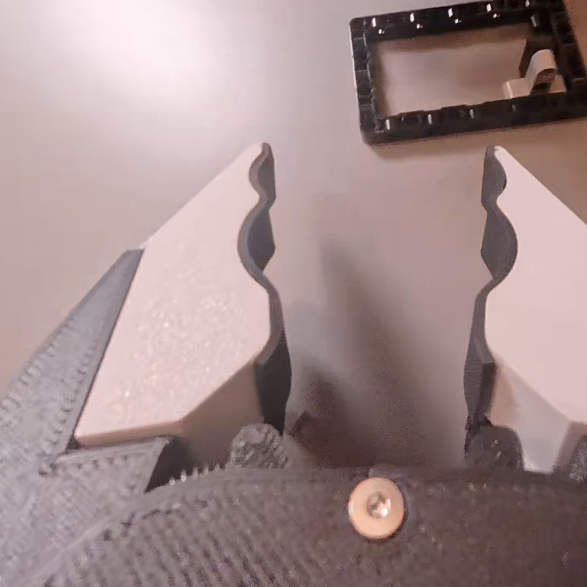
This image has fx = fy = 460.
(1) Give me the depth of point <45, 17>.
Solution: Point <45, 17> lies at roughly 21.7 centimeters from the camera.
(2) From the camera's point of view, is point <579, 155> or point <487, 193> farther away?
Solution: Of point <487, 193> and point <579, 155>, the one sitting further away is point <579, 155>.
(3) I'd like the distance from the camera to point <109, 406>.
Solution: The camera is separated from point <109, 406> by 7.5 centimeters.
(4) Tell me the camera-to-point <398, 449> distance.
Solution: Looking through the camera, point <398, 449> is about 15.1 centimeters away.
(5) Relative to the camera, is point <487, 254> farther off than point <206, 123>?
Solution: Nope.
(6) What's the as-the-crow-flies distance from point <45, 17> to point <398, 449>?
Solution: The distance from point <45, 17> to point <398, 449> is 23.8 centimeters.
